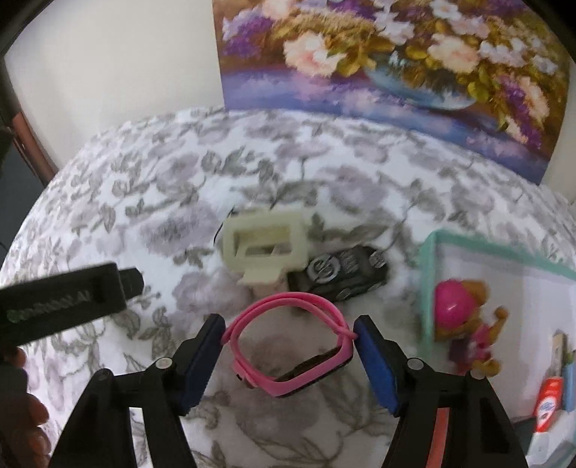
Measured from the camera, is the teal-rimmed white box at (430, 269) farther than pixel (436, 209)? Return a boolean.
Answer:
false
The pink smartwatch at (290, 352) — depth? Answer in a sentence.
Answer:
From where the picture was taken, the pink smartwatch at (290, 352) is about 0.137 m away.
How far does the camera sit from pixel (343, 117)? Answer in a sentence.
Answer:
The camera is separated from pixel (343, 117) by 0.309 m.
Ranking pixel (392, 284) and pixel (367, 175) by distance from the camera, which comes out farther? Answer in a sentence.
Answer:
Seen from the camera, of pixel (392, 284) and pixel (367, 175) the further one is pixel (367, 175).
